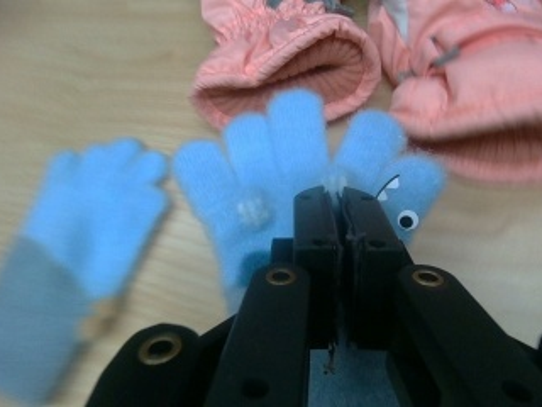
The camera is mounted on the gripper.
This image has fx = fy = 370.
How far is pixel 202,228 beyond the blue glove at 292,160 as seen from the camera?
3.2 in
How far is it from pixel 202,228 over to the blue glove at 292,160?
3.7 in
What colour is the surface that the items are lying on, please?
Light wood brown
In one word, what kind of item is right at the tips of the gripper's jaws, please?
Glove
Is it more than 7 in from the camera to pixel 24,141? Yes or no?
yes
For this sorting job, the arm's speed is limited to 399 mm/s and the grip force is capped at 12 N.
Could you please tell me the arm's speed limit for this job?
399 mm/s
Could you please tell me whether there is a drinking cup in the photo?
No, there is no drinking cup in view.
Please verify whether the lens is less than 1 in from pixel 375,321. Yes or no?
no
